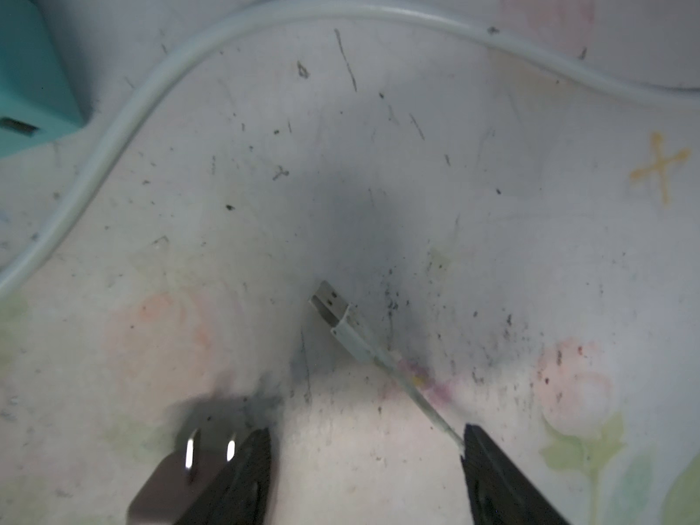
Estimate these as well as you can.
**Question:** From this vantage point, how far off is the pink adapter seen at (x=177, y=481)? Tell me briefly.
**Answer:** About 0.099 metres from the camera.

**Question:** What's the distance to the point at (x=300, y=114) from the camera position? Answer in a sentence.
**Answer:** The depth is 0.104 metres.

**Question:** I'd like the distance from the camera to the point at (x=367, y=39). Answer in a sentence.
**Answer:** It's 0.102 metres away.

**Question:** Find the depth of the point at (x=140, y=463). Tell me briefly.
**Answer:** Depth: 0.111 metres.

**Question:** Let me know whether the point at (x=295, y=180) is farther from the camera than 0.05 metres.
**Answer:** yes

